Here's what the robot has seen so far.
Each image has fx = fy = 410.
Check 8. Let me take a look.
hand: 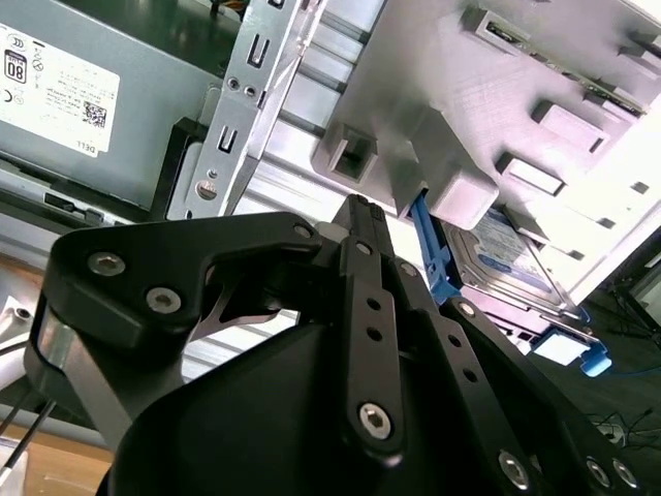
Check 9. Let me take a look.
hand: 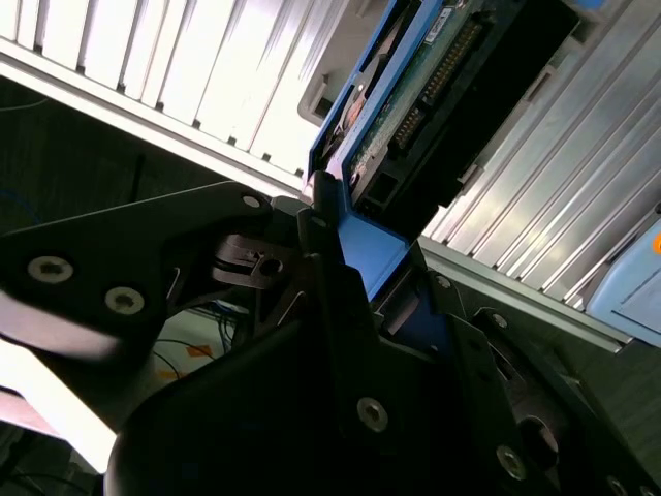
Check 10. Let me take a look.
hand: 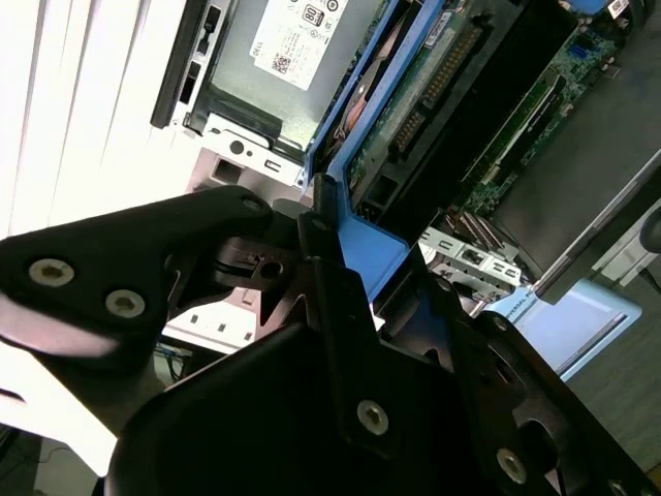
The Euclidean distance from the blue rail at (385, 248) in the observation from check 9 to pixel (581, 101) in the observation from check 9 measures 40.5 cm.
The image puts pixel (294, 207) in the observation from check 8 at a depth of 38.1 cm.
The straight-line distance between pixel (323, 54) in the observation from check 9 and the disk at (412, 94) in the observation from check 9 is 29.6 cm.
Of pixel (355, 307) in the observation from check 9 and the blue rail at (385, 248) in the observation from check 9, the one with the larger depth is the blue rail at (385, 248) in the observation from check 9.
